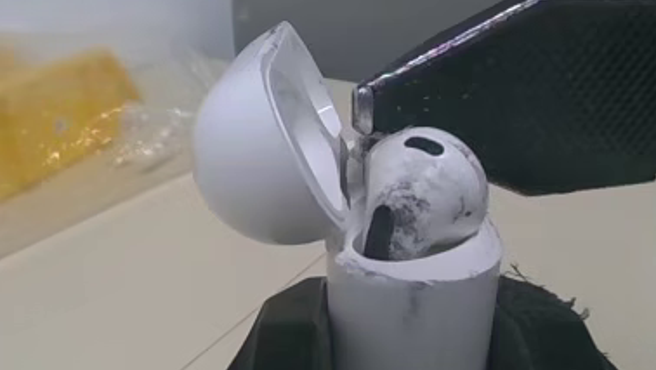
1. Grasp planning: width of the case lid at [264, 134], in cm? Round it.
About 2 cm
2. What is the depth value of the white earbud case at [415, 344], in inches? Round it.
About 3 in
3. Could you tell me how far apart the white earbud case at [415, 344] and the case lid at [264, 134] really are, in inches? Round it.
About 1 in
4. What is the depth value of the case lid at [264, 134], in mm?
About 70 mm
